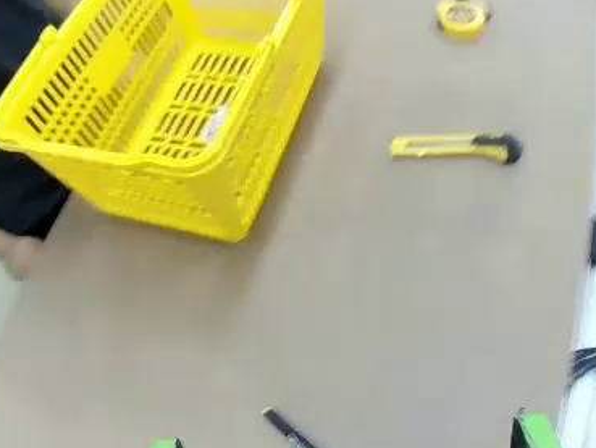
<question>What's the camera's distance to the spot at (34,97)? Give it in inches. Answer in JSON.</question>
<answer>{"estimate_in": 21.5}</answer>
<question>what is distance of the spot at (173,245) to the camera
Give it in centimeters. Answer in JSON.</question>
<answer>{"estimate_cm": 63.0}</answer>
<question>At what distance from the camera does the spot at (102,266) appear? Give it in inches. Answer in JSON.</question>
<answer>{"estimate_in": 24.8}</answer>
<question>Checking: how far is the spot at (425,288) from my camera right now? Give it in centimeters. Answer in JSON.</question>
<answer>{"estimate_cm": 55.8}</answer>
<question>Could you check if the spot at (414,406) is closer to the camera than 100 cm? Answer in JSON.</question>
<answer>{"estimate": true}</answer>
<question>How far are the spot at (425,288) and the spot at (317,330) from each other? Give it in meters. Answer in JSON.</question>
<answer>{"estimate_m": 0.113}</answer>
